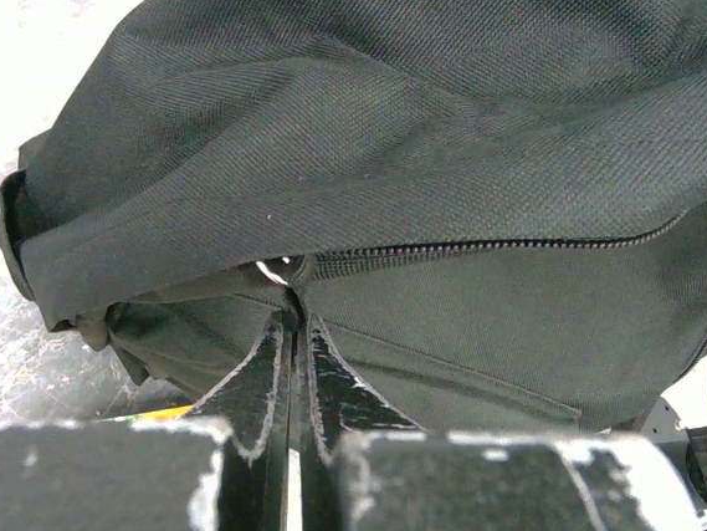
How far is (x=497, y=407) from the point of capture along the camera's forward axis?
0.811 ft

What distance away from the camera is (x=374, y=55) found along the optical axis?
0.139m

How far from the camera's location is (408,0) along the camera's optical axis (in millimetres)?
134

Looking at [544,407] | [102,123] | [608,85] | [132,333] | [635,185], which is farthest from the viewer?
[544,407]

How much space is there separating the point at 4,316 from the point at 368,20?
1.139 feet

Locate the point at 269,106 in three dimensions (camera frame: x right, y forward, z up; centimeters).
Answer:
(-2.2, 13.4, 4.0)

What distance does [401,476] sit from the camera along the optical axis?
0.032 meters

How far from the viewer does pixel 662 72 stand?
135 millimetres

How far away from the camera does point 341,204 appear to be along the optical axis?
118mm

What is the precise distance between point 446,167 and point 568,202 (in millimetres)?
26

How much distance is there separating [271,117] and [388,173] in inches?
1.30

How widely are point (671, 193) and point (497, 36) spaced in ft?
0.181

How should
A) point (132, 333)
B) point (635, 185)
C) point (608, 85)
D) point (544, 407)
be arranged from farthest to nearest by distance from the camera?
point (544, 407) → point (132, 333) → point (608, 85) → point (635, 185)

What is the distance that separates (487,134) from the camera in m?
0.128

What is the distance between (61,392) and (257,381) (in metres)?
0.330

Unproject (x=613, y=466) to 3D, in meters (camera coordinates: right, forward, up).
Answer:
(0.015, 0.034, -0.012)

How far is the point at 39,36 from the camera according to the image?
0.451 metres

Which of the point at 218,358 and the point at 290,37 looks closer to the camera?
the point at 290,37

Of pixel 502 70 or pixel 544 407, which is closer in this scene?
pixel 502 70

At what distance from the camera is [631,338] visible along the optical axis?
24.0cm

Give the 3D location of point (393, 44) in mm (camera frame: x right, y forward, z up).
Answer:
(10, 137, 56)

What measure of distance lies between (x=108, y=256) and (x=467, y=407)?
171 mm

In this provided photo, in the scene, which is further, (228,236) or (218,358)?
(218,358)
